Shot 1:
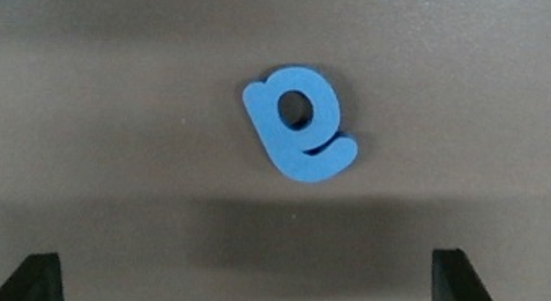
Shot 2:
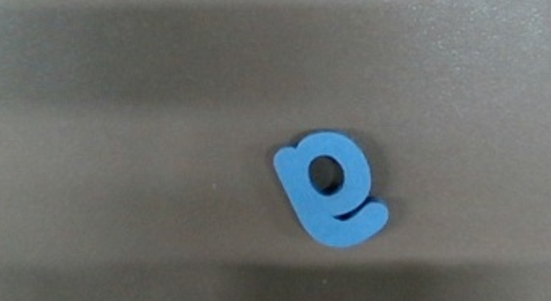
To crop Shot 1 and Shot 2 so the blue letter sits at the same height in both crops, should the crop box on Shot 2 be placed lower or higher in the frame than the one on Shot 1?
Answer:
lower
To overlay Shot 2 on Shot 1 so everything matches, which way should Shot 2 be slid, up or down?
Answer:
up
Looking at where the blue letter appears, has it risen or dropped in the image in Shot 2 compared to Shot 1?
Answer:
dropped
